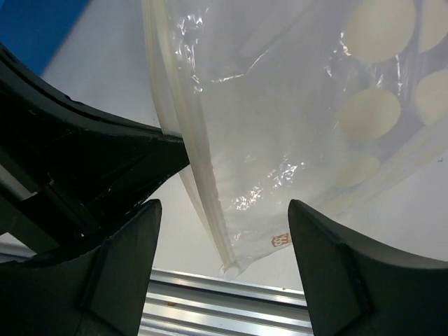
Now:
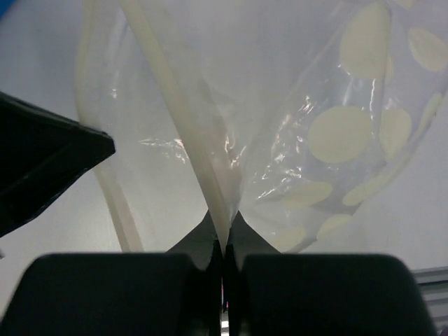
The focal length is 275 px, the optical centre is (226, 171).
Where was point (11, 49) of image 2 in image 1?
[105, 21]
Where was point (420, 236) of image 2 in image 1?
out of view
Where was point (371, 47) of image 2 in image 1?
out of view
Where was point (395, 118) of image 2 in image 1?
out of view
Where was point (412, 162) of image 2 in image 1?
out of view
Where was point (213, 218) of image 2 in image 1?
on the gripper
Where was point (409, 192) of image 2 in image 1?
out of view
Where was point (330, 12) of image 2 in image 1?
out of view
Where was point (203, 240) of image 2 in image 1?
on the gripper
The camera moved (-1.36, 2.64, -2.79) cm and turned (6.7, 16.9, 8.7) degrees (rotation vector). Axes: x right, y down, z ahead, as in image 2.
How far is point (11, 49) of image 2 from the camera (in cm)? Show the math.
Match in image 1: (105, 21)
Lens distortion: small
Without the rotation = (105, 21) rotated by (-6.7, -16.9, -8.7) degrees = (-23, 63)
Parallax in x = -23 − 11 = -34 px
Pixels from centre = -23 − 226 = -249 px
Depth = (focal length × move right − pixels from centre × move ahead) / parallax = (275 × (-1.36) − (-249) × (-2.79)) / (-34) = (-374 − 694.71) / (-34) = -1068.71 / (-34) = 31.4 cm
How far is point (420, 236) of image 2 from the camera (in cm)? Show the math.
Match in image 1: out of view, so can't triangulate
Depth ≈ 40.7 cm
